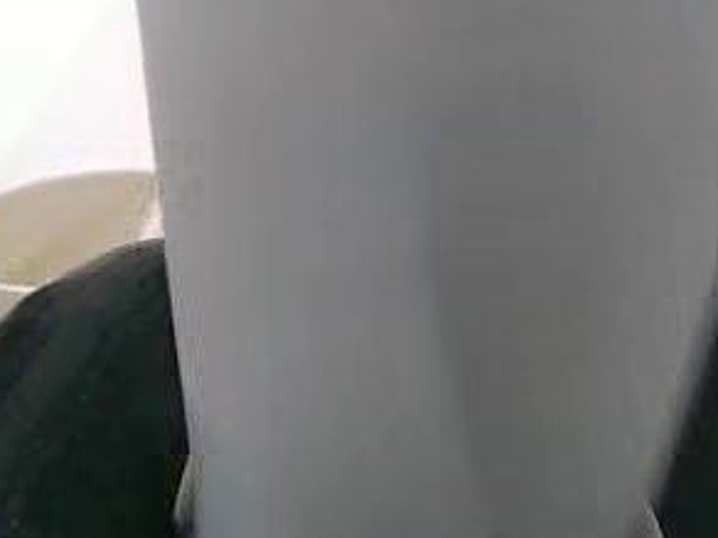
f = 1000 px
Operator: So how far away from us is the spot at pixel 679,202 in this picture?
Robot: About 6.6 centimetres.
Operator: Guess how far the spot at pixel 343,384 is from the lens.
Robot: Looks like 6.6 centimetres.
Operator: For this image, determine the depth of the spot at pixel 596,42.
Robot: Its depth is about 5.4 centimetres.
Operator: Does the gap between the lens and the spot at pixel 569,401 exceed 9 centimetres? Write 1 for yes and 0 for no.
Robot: 0
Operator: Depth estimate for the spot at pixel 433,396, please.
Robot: 6.5 centimetres, roughly.
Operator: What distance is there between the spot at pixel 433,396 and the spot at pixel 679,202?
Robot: Roughly 2.1 centimetres.
